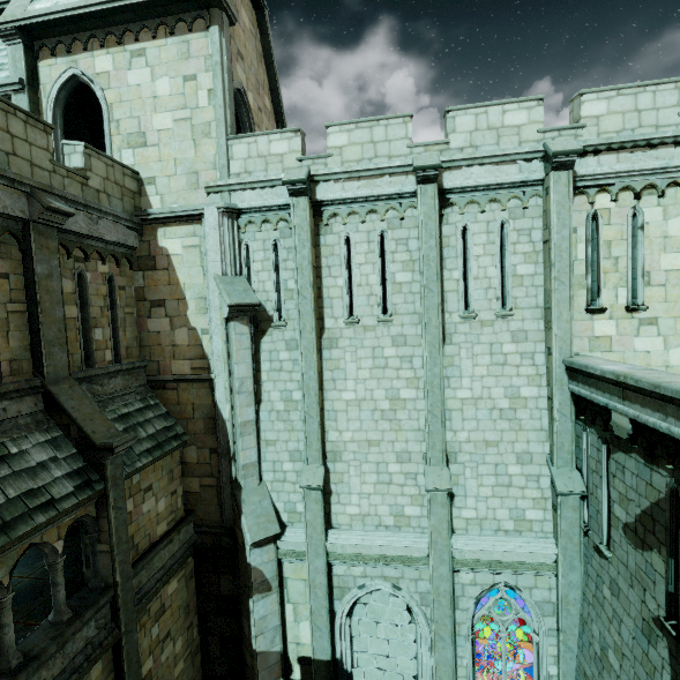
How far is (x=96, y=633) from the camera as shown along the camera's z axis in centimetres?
785

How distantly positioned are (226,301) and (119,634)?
7.90 metres

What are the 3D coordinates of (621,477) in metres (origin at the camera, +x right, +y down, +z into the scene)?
(5.77, 2.81, 7.47)

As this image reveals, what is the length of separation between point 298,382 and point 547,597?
8769 mm

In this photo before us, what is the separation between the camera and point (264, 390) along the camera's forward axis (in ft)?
36.3

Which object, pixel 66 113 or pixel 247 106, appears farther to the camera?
pixel 66 113

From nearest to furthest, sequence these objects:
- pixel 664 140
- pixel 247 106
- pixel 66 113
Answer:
1. pixel 664 140
2. pixel 247 106
3. pixel 66 113

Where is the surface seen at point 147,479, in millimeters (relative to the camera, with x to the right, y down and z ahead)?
(-4991, 3611, 9623)

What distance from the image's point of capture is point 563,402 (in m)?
9.28

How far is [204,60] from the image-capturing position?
10.6 metres

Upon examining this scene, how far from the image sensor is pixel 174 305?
11.3 m

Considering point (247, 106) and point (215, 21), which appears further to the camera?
point (247, 106)

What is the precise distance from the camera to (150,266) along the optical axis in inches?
446

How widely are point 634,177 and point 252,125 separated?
1177 centimetres

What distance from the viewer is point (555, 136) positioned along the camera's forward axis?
30.3ft

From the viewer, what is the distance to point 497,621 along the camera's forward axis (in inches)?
398

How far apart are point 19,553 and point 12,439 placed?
2.08 metres

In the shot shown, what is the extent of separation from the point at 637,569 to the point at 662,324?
19.3ft

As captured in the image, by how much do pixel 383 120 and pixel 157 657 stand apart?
1515 centimetres

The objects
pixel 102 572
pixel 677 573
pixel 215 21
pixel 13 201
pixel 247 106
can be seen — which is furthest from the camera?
pixel 247 106

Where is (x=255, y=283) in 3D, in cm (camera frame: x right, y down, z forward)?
(-250, -168, 1100)

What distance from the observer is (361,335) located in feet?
34.7

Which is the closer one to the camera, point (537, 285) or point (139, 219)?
point (537, 285)
